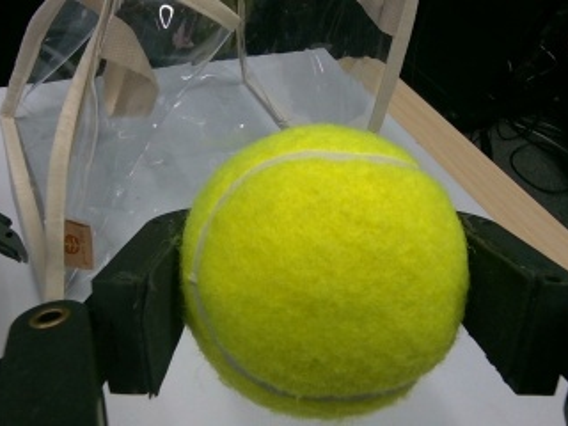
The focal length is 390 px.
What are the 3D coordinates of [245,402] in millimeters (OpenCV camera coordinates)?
(-23, 114, 233)

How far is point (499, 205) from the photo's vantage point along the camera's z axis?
1.348 feet

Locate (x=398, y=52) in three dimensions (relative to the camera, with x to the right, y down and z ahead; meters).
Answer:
(0.074, -0.104, 0.248)

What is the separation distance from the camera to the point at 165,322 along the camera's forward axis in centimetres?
7.7

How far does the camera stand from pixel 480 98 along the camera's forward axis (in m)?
1.527

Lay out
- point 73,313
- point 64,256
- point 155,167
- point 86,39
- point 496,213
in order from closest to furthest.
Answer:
point 73,313 → point 64,256 → point 86,39 → point 155,167 → point 496,213

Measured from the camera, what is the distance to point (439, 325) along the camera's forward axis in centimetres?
7.6

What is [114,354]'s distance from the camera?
6.9cm

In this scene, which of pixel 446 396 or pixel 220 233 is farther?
pixel 446 396

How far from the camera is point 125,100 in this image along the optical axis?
26.2cm

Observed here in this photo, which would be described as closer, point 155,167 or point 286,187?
point 286,187

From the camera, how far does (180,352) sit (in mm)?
245

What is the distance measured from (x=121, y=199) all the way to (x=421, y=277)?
0.944 feet

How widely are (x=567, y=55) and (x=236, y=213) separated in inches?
79.67

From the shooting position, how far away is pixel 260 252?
0.072 meters

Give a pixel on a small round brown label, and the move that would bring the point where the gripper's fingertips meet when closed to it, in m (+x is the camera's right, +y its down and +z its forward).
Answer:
(77, 244), offset (-0.138, 0.013, 0.128)

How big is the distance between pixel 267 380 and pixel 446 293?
40 mm

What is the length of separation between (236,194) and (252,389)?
40 millimetres
